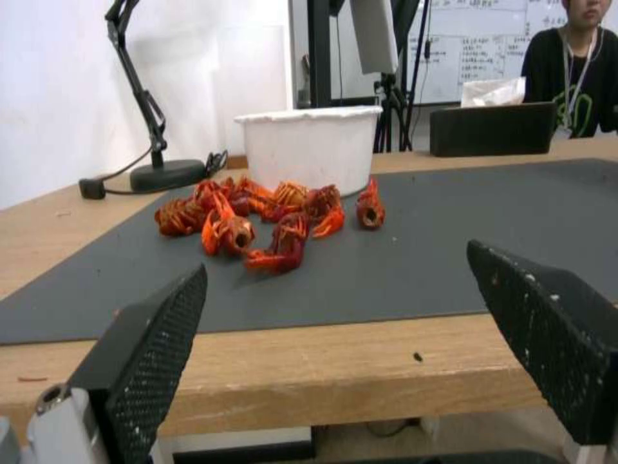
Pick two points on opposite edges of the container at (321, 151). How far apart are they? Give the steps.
Actual size ≈ 18.2 cm
Edge pixels: (246, 155), (372, 149)
Size in the image = √((372 - 246)² + (155 - 149)²) = 126 px
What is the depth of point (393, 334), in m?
0.188
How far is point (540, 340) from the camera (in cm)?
8.4
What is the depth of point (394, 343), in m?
0.181
